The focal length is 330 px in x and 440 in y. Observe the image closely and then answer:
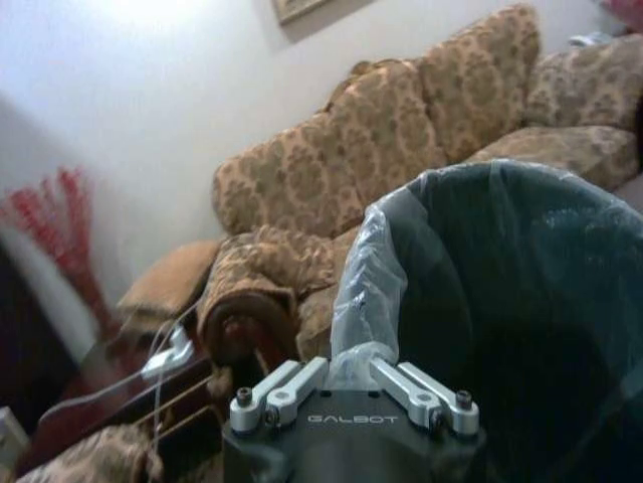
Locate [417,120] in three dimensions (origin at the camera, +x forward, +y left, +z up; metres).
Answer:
(1.943, -0.546, 0.556)

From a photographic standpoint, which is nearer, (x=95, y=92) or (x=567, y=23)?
(x=95, y=92)

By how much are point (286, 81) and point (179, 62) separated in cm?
63.0

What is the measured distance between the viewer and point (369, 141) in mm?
1910

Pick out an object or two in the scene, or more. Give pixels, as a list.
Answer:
- translucent liner (363, 292)

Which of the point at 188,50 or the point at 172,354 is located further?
the point at 188,50

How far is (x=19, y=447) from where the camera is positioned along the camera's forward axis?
59.77 inches

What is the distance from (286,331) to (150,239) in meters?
1.204

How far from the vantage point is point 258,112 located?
2053 mm

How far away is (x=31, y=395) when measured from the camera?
5.807 ft

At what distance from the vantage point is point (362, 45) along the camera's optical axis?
211.1 cm

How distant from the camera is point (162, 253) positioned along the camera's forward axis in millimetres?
2092

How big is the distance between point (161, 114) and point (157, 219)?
483 mm

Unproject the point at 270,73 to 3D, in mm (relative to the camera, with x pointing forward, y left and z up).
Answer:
(2026, 339, 794)

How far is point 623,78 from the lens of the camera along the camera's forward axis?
1.516m

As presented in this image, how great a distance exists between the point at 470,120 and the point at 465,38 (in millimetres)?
366

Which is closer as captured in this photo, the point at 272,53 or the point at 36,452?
the point at 36,452

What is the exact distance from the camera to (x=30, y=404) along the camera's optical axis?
1.759 meters
